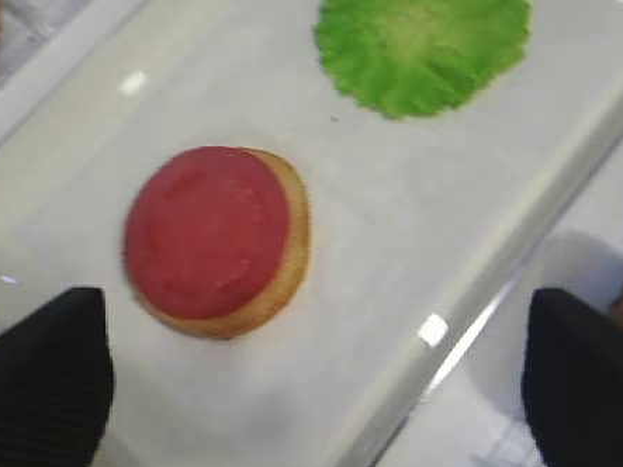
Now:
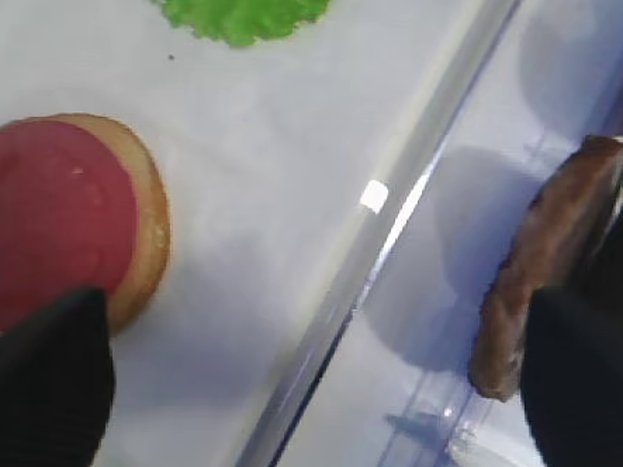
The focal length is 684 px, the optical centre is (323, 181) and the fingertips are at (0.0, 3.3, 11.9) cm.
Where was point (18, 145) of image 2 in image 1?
[205, 165]
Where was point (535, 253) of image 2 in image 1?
out of view
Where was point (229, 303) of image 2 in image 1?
[348, 324]
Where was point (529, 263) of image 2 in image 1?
out of view
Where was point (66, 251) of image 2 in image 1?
[227, 254]
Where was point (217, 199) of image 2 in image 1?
[351, 236]
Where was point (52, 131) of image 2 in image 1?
[234, 158]
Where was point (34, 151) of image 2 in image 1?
[216, 172]
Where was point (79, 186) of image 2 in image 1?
[247, 204]
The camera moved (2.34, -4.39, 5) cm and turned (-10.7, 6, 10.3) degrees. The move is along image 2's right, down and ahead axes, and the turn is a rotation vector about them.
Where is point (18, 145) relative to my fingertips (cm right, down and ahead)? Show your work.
In image 1: (205, 165)
Lens distortion: small
Corrected for the turn = (205, 165) rotated by (10.7, -6, -10.3) degrees = (114, 63)
Disparity in x = 114 - 18 = 96 px
Pixels from centre = 114 - 323 = -209 px
Depth = (focal length * move right - pixels from centre * move ahead) / disparity = (684 * 2.34 - (-209) * 5) / 96 = (1600.56 - (-1045)) / 96 = 2645.56 / 96 = 27.6 cm
Right of the camera ~ -12.1 cm
Down from the camera ~ -1.4 cm
From the fingertips = (right, down, depth) - fingertips = (-12.1, -1.4, 27.6) - (0.0, 3.3, 11.9) = (-12.1, -4.7, 15.7) cm
Would the fingertips close on that exact spot? no
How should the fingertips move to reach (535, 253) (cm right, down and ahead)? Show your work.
In image 1: out of view, so can't triangulate
Depth ~ 19.1 cm
Right of the camera = (x - centre x) * depth / focal length = (535 - 323) * 19.1 / 684 = 5.9 cm
Down from the camera = (y - centre y) * depth / focal length = (253 - 181) * 19.1 / 684 = 2.0 cm
From the fingertips = (right, down, depth) - fingertips = (5.9, 2.0, 19.1) - (0.0, 3.3, 11.9) = (5.9, -1.3, 7.2) cm
Would the fingertips close on that exact spot? no
